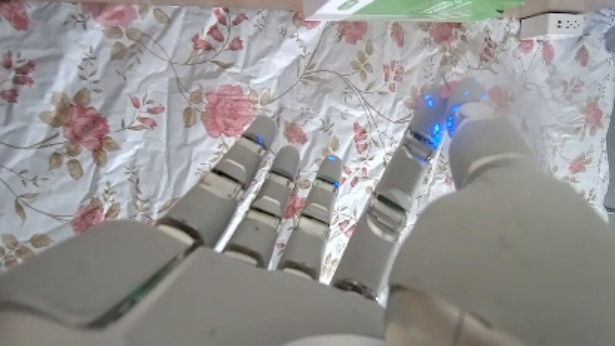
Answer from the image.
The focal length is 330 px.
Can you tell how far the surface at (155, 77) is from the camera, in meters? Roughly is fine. approximately 0.53 meters
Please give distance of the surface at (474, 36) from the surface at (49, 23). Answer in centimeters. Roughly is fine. approximately 74 centimeters
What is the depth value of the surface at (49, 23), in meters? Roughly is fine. approximately 0.48 meters
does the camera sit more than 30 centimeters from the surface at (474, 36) yes
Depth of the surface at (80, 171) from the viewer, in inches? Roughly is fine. approximately 20 inches
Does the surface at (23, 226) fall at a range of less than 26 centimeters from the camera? no
